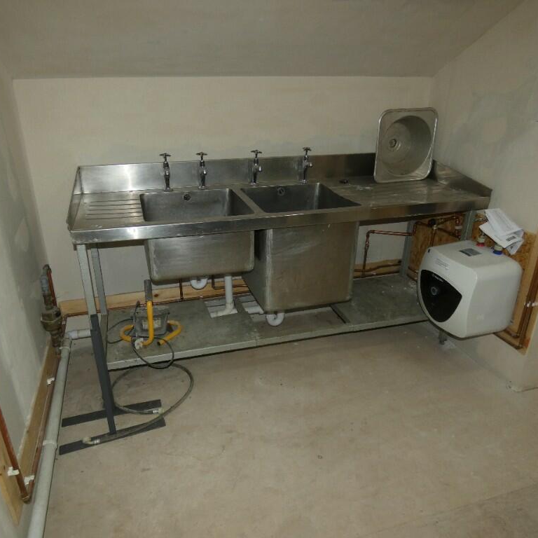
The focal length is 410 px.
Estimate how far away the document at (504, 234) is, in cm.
204.3
